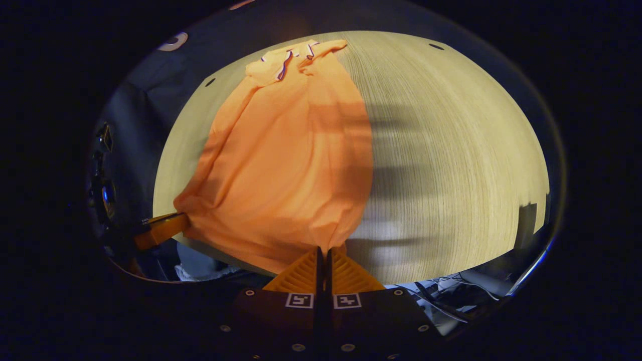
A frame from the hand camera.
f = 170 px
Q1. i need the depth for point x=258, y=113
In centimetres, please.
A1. 21.9 centimetres

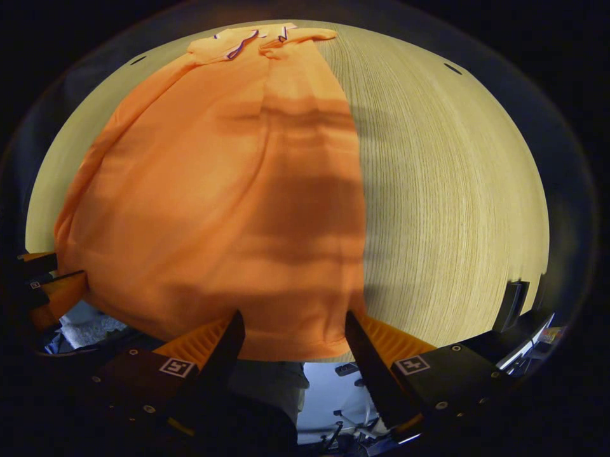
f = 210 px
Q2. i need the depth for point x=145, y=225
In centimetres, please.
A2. 12.5 centimetres

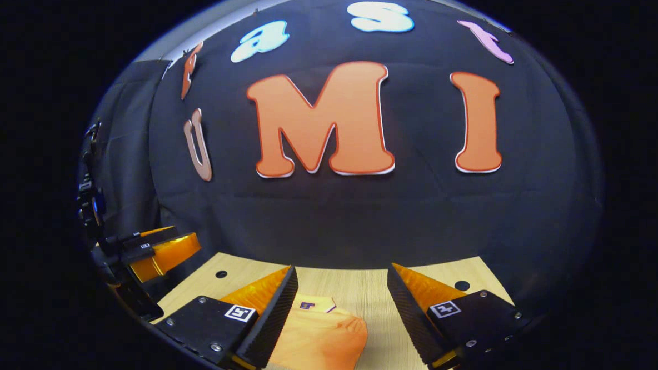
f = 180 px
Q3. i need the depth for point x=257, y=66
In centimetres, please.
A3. 36.2 centimetres

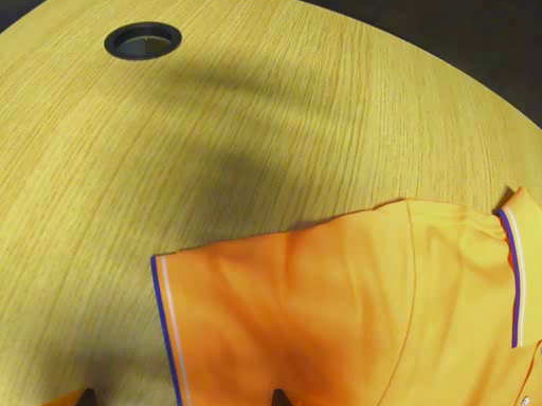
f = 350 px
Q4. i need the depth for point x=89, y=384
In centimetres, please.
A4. 11.5 centimetres

